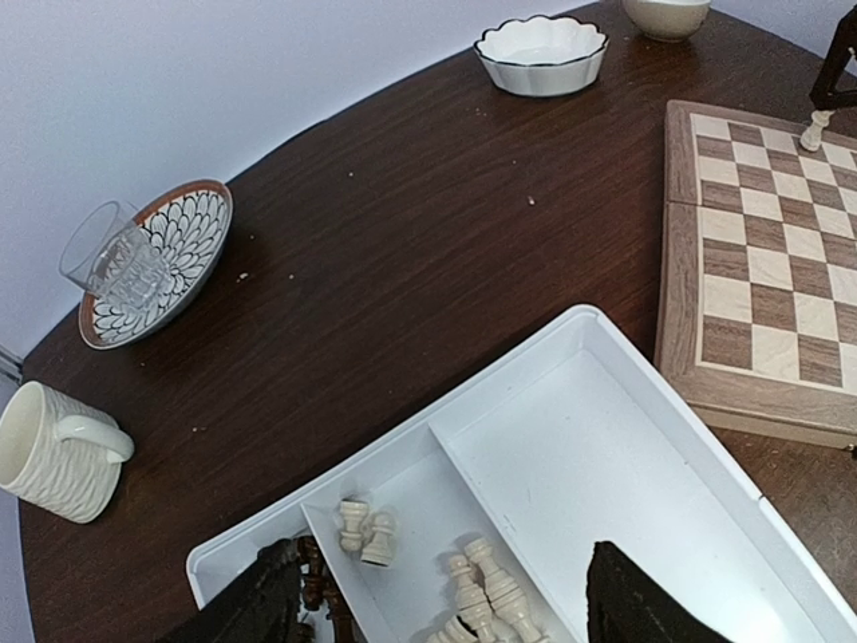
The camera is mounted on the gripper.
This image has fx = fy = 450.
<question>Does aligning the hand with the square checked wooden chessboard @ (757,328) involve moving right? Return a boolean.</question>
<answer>true</answer>
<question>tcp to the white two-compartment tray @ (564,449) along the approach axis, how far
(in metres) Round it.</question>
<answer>0.12 m</answer>
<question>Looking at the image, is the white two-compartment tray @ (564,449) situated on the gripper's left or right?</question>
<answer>right</answer>
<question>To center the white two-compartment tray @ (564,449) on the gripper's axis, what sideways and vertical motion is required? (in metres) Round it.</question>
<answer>right 0.06 m, down 0.06 m</answer>
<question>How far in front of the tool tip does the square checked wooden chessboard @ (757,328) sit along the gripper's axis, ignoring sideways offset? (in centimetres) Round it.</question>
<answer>13 cm</answer>
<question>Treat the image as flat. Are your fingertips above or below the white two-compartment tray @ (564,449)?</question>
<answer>below</answer>
